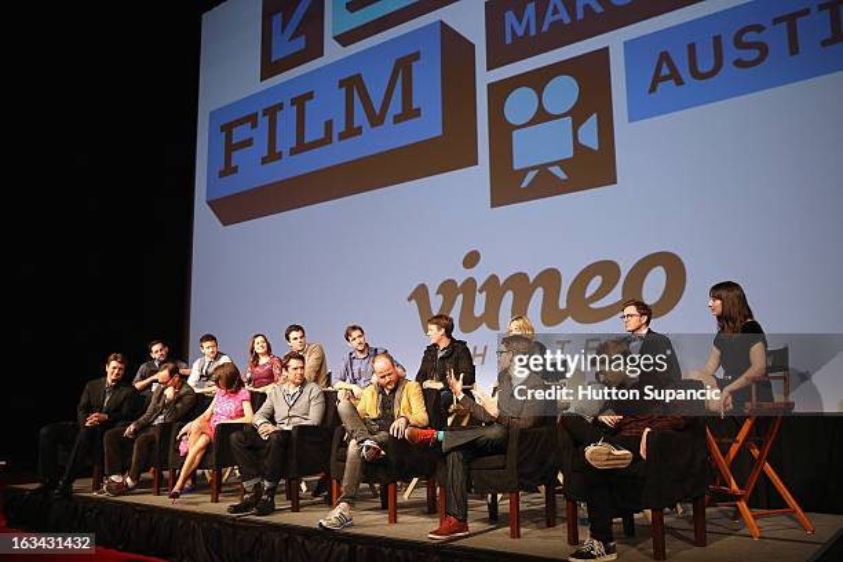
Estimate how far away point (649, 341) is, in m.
3.06
